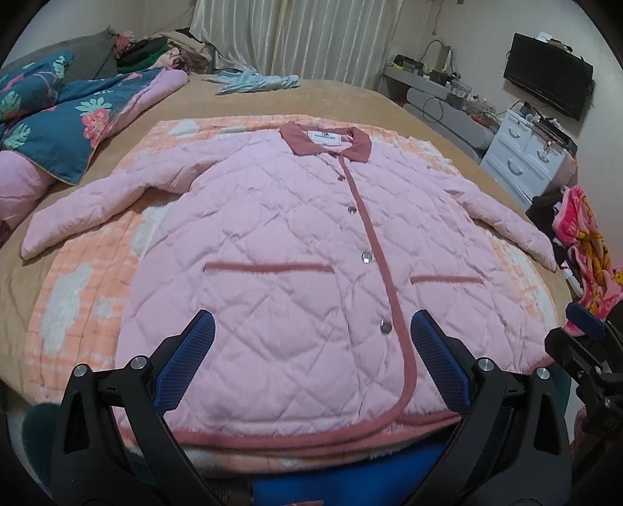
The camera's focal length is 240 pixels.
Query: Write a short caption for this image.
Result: Pink quilted jacket spread on a bed
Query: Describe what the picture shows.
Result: A pink quilted jacket with darker pink trim lies spread out on a bed in a bedroom, with black gripper jaws with blue pads in the foreground.
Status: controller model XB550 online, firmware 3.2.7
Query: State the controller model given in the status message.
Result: The controller model is XB550.
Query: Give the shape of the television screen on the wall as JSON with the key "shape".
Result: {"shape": "rectangular"}
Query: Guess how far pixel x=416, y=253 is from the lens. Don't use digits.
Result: Three hundred twenty-one millimetres.
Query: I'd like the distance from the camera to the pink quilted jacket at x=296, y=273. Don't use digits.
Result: Two hundred fifty-four millimetres.
